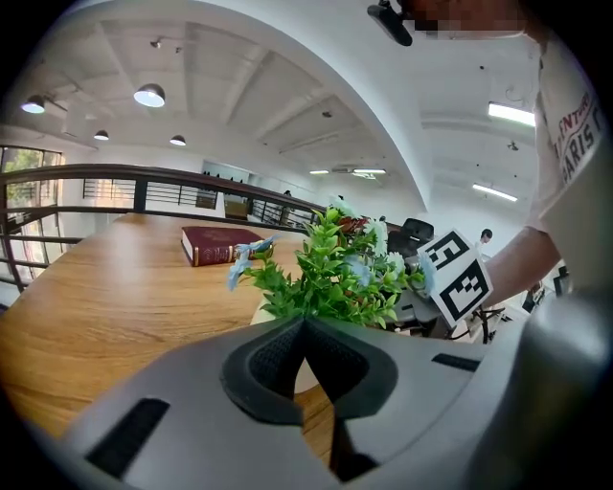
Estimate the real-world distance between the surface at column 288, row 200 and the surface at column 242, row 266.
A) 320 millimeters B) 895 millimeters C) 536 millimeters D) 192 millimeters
B) 895 millimeters
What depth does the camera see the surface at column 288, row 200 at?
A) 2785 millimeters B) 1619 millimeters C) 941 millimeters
C) 941 millimeters
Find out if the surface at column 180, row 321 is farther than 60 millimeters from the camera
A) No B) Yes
B) Yes
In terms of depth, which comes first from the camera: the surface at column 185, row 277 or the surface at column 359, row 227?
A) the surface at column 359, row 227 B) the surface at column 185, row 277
A) the surface at column 359, row 227
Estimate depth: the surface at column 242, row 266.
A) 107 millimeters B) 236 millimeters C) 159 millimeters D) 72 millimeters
A) 107 millimeters
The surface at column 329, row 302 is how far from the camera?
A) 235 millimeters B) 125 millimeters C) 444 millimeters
B) 125 millimeters
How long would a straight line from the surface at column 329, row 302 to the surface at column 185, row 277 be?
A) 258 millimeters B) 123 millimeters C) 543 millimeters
A) 258 millimeters
